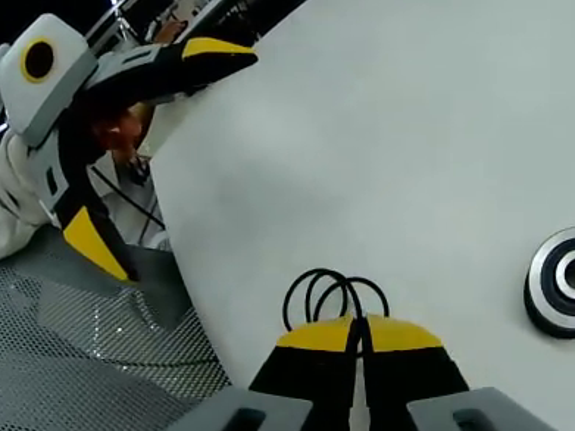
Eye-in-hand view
Q: Which is at a greater distance from the camera, point (193, 52) or point (208, 112)?
A: Point (208, 112).
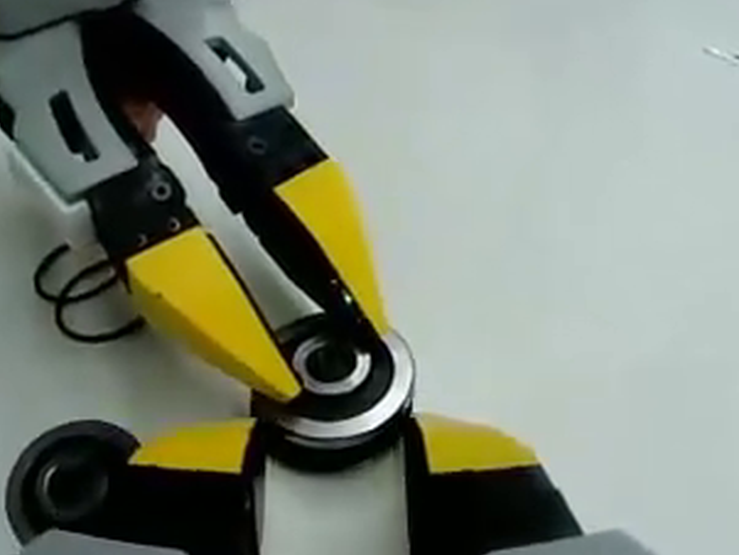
Q: Which is at a greater distance from the camera, point (502, 15) or point (11, 381)?
A: Point (502, 15).
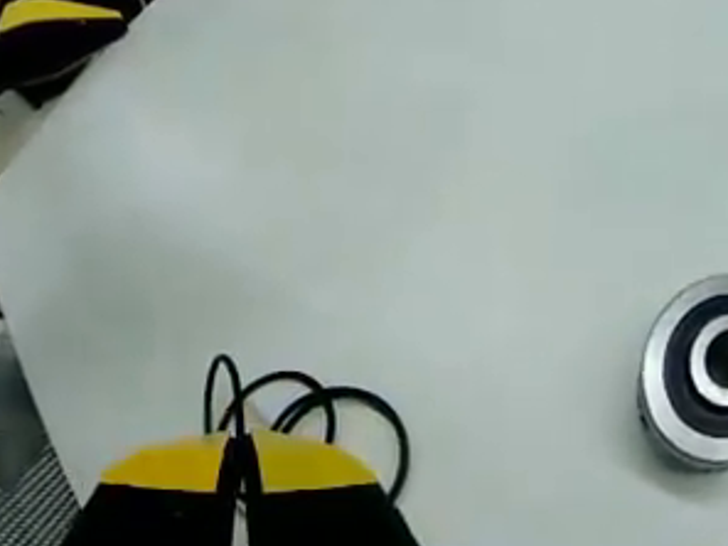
Q: Which is at a greater distance from the camera, point (431, 303) or point (461, 153)?
A: Point (461, 153).
